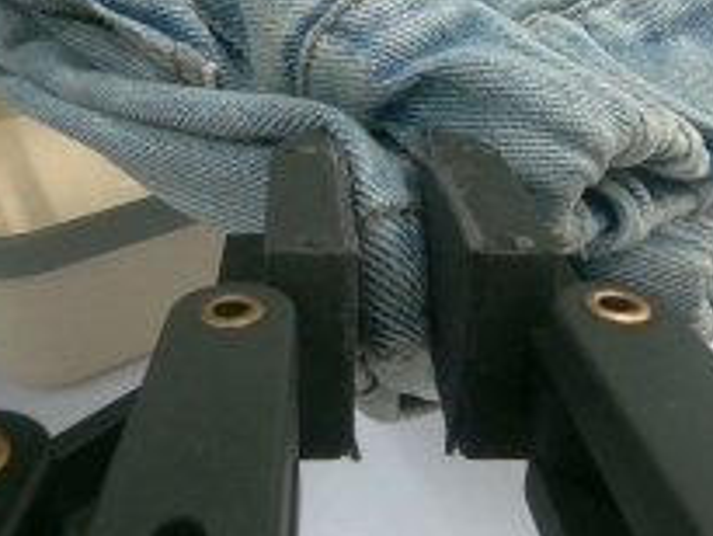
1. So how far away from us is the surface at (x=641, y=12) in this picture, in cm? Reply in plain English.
Along the camera's viewing axis, the surface at (x=641, y=12) is 14.5 cm out.
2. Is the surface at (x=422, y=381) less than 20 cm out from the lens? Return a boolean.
true
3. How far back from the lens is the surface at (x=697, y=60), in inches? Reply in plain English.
The estimated depth of the surface at (x=697, y=60) from the camera is 5.6 in.
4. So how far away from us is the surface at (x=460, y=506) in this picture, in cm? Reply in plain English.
The surface at (x=460, y=506) sits 27.8 cm from the camera.
